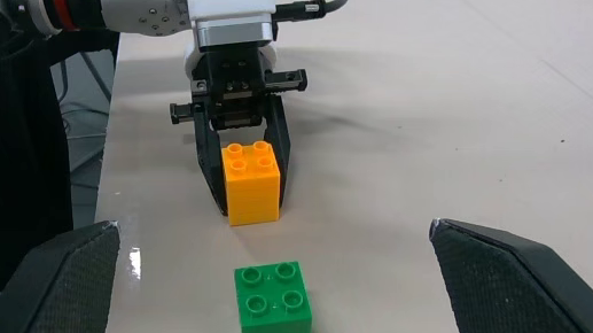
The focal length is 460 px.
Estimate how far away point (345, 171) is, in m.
0.30
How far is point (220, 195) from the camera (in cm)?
27.2
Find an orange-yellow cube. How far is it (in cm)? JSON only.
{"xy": [250, 165], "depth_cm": 25.6}
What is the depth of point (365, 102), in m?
0.36
